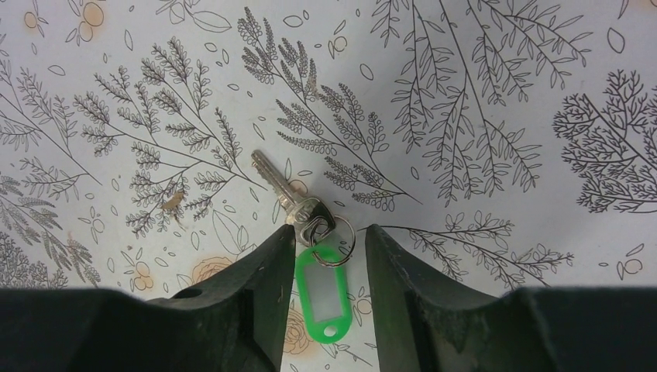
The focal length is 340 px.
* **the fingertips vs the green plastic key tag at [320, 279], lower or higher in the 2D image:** higher
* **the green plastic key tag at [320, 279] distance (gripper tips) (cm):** 2.5
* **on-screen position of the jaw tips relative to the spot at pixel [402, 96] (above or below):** below
